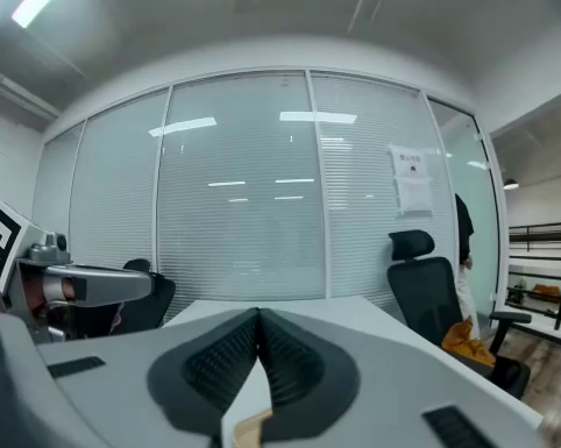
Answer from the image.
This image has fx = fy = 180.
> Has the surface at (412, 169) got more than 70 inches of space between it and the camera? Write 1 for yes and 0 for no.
0
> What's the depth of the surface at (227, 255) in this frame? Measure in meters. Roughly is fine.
0.98
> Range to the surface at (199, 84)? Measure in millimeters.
1030
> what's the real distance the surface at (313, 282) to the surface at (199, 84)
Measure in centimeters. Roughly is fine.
162
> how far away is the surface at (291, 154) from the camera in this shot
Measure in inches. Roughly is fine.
41
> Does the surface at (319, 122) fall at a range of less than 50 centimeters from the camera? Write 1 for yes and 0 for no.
0
